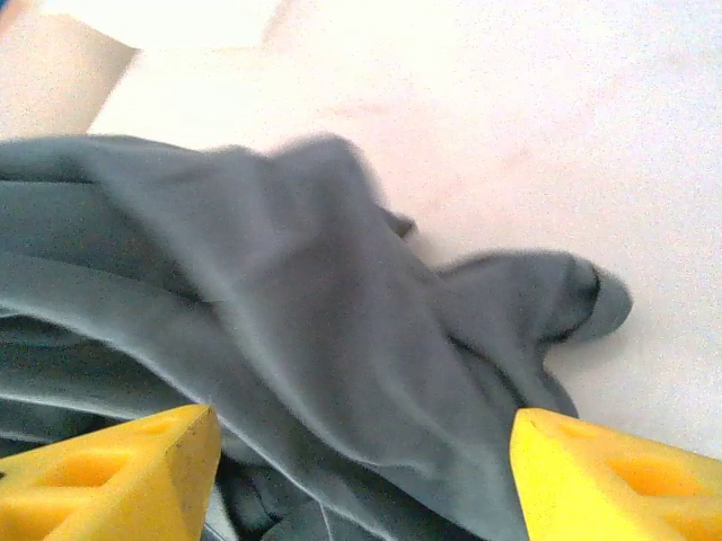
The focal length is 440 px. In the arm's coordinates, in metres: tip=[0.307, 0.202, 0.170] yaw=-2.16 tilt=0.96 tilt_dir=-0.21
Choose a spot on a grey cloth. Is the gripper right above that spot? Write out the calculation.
Grey cloth: at (244, 282)
Where the gripper would land: (450, 438)
Gap right in the image: about -0.034 m
Gap up in the image: about 0.038 m
Image right, in the arm's axes = (cos(yaw), sin(yaw)) = (cos(-2.16), sin(-2.16)) = (-0.556, -0.831)
Image up, in the arm's axes = (-sin(yaw), cos(yaw)) = (0.831, -0.556)
Move = gap right * image right + gap up * image up = -0.034 * (-0.556, -0.831) + 0.038 * (0.831, -0.556) = (0.050, 0.007) m
Target = tip + move = (0.307, 0.202) + (0.050, 0.007) = (0.357, 0.209) m
Distance to move = sqrt(0.050^2 + 0.007^2) = 0.050 m
Lined up (within 0.02 m)? 0.050 >= 0.02, so no
